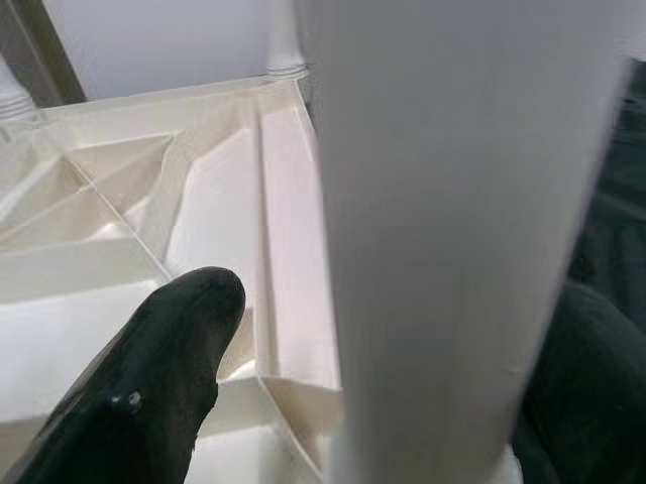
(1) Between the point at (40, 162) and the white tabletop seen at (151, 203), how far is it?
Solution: The 3D distance between the white tabletop seen at (151, 203) and the point at (40, 162) comes to 6.0 inches.
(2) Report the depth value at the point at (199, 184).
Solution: The range from the camera to the point at (199, 184) is 11.8 inches.
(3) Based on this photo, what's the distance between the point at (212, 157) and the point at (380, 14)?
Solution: A straight line from the point at (212, 157) to the point at (380, 14) would be 11.6 inches long.
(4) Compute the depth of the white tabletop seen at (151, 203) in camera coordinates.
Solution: The depth at the white tabletop seen at (151, 203) is 11.0 inches.
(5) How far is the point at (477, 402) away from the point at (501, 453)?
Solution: Going straight from the point at (477, 402) to the point at (501, 453) covers 0.5 inches.
